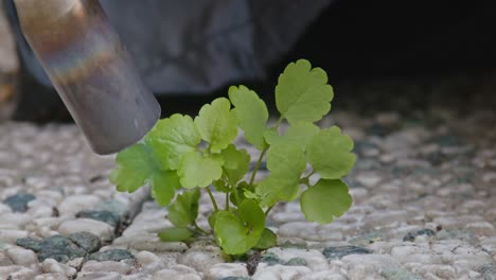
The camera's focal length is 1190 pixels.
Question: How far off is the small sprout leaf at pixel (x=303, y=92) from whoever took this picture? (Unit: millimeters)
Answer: About 450 mm

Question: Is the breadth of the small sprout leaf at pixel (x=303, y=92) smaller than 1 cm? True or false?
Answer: False

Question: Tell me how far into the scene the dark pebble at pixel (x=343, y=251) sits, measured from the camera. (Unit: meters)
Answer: About 0.460 m

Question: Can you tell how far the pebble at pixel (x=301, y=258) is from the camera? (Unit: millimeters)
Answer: About 450 mm

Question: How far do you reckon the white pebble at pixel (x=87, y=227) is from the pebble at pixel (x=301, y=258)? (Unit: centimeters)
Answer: About 9.8 cm

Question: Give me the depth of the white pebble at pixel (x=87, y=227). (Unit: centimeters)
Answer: About 49.5 cm

